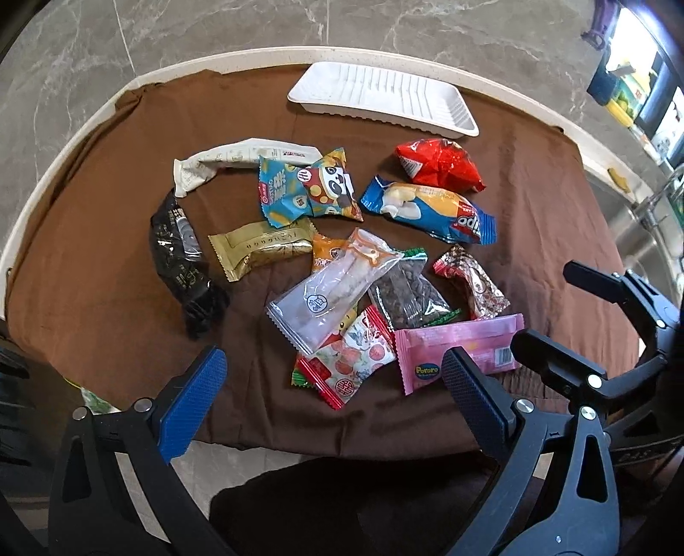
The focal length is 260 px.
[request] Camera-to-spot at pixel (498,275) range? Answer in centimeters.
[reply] about 23.2 cm
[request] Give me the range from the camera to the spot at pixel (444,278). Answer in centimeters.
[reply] about 22.3 cm
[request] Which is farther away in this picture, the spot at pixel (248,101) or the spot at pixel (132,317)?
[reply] the spot at pixel (248,101)
